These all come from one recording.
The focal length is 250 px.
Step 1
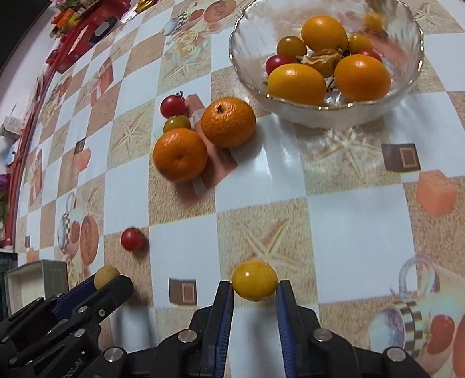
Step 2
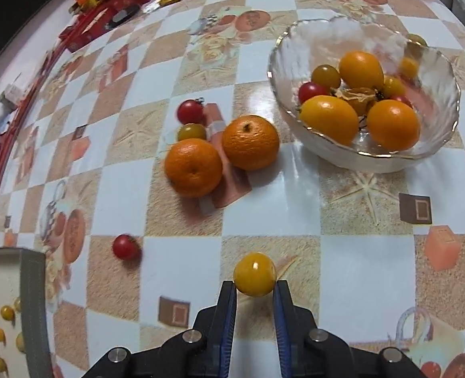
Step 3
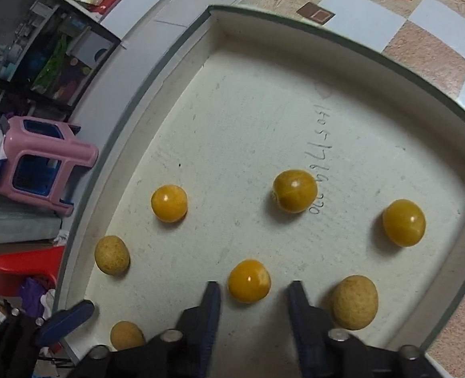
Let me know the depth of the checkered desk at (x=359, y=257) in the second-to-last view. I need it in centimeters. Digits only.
12.9
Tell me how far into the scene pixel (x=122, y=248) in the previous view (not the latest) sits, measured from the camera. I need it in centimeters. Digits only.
16.2
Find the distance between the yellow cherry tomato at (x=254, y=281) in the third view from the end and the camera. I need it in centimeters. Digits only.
10.9
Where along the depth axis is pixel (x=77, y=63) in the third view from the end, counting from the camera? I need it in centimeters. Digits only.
40.2
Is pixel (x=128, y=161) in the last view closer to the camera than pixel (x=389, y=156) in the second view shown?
No.
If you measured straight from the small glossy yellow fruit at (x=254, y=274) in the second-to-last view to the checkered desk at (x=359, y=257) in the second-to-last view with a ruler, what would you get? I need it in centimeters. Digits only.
6.8
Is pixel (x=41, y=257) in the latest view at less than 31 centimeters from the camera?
No.
